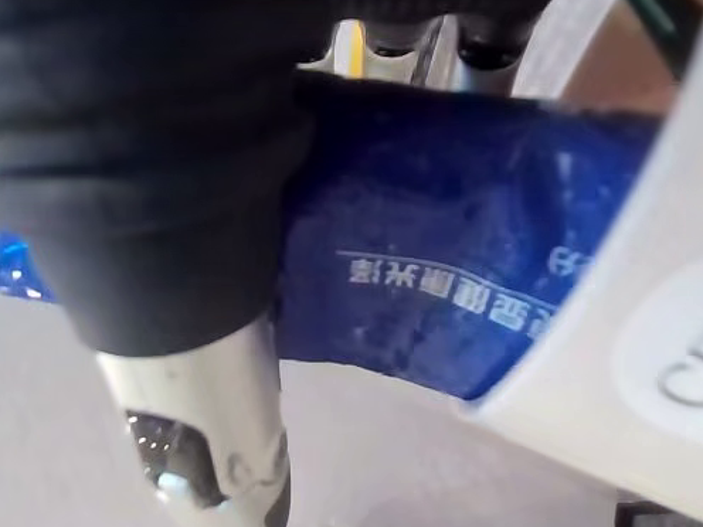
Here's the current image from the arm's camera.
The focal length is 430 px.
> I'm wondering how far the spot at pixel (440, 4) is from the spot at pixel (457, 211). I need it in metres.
0.031
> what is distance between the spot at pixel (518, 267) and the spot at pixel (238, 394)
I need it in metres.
0.049
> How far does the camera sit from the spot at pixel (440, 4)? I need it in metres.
0.065
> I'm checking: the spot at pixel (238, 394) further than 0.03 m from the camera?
Yes.
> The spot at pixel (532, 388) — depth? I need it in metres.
0.071
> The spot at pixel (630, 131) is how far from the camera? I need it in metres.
0.066
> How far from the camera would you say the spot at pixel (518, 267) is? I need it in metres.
0.073
